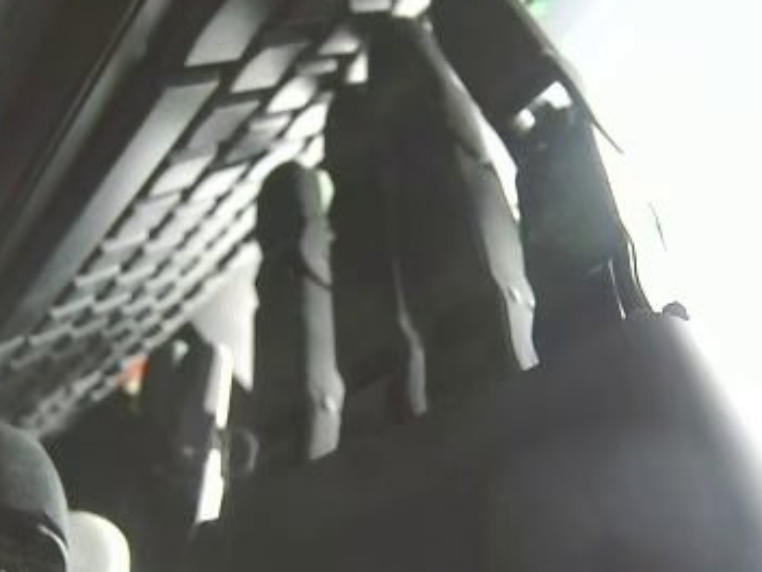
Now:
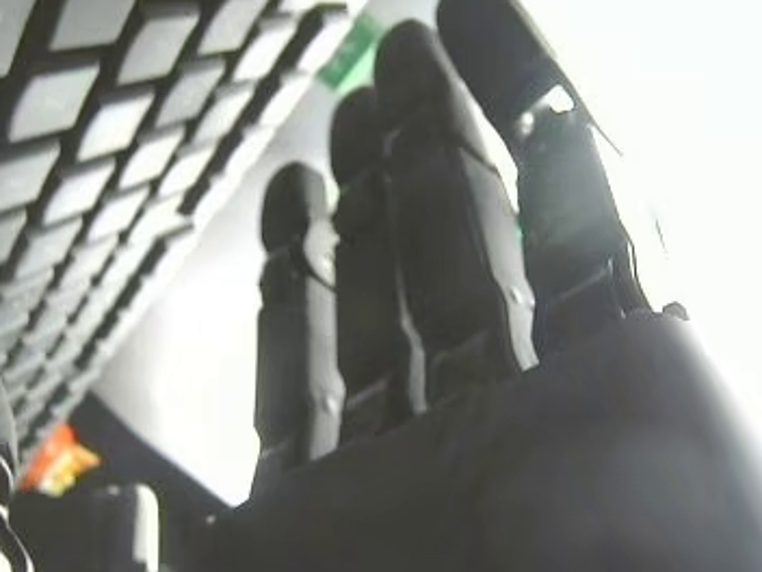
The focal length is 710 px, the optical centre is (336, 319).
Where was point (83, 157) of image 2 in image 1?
[320, 54]
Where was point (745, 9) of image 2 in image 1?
out of view
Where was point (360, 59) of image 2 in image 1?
hidden
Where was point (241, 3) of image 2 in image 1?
out of view
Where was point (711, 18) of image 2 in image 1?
out of view
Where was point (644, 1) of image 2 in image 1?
out of view
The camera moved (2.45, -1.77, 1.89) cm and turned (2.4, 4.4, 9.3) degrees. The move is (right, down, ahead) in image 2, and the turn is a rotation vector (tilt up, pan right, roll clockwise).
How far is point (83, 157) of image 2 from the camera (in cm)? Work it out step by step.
In image 1: (320, 54)
Lens distortion: small
With the camera's turn undone = (320, 54) rotated by (-2.4, -4.4, -9.3) degrees = (226, 96)
Disparity in x = 226 − 83 = 143 px
Pixels from centre = 226 − 336 = -110 px
Depth = (focal length × move right − pixels from centre × move ahead) ÷ disparity = (710 × 2.45 − (-110) × 1.89) ÷ 143 = (1739.5 − (-207.9)) ÷ 143 = 1947.4 ÷ 143 = 13.6 cm
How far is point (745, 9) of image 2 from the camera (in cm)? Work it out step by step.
In image 1: out of view, so can't triangulate
Depth ≈ 37.4 cm
